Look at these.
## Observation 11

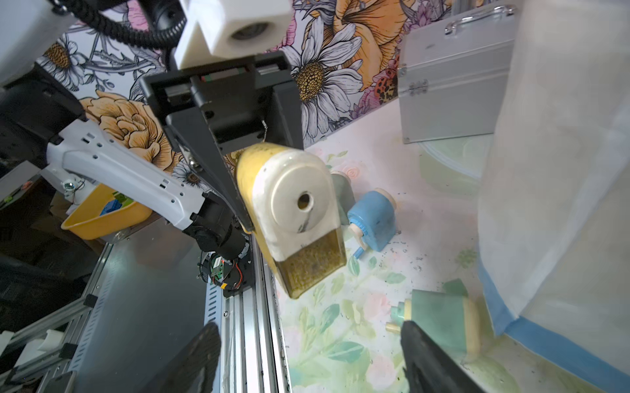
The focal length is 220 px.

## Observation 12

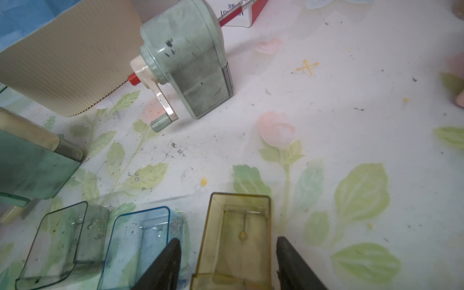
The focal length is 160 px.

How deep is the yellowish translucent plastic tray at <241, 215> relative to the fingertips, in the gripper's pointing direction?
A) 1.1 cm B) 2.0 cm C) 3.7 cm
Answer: C
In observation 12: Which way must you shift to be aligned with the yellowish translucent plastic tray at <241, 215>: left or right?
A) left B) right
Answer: B
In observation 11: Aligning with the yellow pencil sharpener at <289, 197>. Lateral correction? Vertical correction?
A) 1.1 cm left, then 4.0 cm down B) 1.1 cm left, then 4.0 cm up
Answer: B
